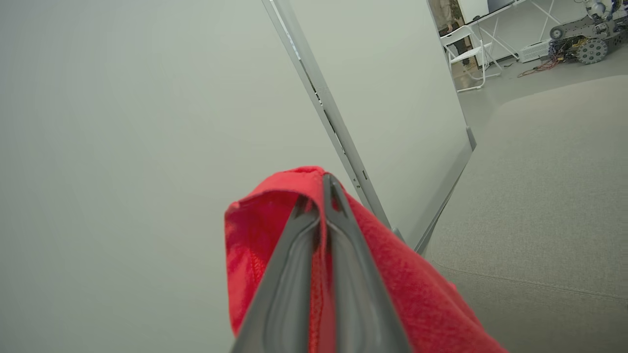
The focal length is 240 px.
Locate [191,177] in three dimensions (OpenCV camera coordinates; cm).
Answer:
(-24.9, 1.6, 48.0)

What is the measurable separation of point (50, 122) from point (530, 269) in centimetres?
85.4

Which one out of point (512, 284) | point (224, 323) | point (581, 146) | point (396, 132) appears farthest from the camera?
point (396, 132)

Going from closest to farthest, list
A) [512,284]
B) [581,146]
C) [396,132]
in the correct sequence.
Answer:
1. [512,284]
2. [581,146]
3. [396,132]

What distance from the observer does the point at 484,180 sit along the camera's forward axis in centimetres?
68.8

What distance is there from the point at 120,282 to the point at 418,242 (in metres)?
0.974

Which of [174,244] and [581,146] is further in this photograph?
[581,146]

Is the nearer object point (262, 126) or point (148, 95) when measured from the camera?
point (148, 95)

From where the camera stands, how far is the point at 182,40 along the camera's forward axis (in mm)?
480

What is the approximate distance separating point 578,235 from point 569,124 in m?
0.506

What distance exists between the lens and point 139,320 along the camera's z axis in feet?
1.325

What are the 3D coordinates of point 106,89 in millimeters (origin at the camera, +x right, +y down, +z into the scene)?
(-358, -137, 396)

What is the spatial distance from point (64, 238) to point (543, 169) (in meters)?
1.021

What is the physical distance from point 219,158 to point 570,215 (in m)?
0.731

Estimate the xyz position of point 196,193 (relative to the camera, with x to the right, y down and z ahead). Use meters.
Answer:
(-0.240, 0.049, 0.482)

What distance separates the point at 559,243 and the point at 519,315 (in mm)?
153

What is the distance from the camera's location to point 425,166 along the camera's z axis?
105.9 cm

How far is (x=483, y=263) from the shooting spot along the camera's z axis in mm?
482

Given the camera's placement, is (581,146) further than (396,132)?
No

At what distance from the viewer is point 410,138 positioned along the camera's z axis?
100.5 cm

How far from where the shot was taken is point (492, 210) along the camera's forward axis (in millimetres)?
565

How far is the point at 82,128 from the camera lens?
37.3 cm

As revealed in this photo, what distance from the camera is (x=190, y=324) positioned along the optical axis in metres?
0.454
